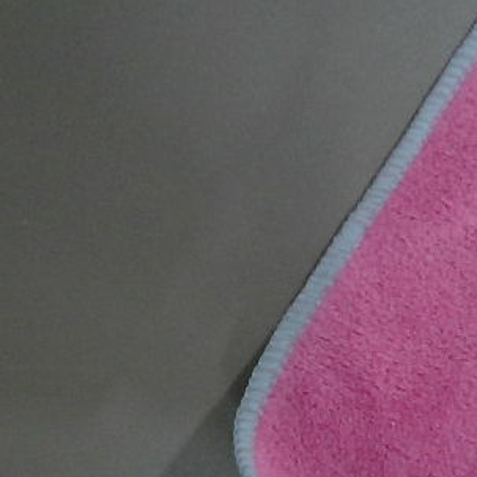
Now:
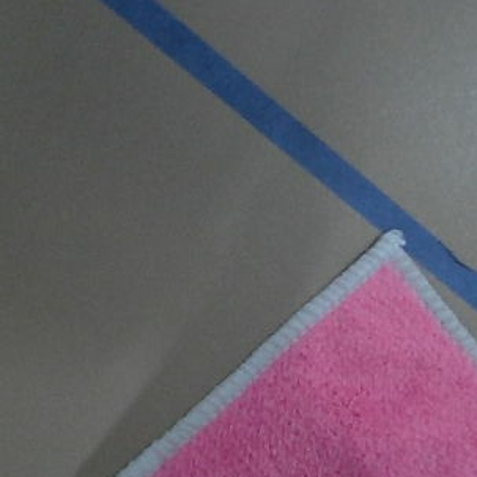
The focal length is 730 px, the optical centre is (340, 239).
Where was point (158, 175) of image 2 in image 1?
out of view
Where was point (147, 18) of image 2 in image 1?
out of view
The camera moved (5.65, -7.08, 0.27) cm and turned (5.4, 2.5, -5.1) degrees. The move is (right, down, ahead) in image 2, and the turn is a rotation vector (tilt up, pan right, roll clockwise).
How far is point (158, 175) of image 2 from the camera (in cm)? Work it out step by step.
Match in image 1: out of view, so can't triangulate
Depth ≈ 20.4 cm
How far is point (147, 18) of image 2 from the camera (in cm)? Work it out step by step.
Match in image 1: out of view, so can't triangulate
Depth ≈ 20.4 cm
